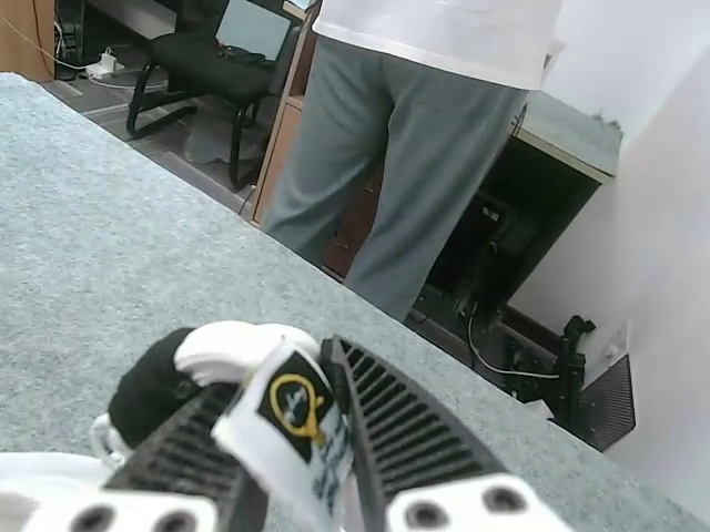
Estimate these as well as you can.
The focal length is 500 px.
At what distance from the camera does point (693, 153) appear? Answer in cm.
136.8
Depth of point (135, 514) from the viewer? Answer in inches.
2.8
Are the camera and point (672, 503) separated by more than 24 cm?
yes
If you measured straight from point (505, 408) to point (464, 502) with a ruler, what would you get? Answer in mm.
494
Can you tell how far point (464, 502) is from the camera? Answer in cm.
7.8
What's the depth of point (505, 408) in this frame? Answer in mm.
534
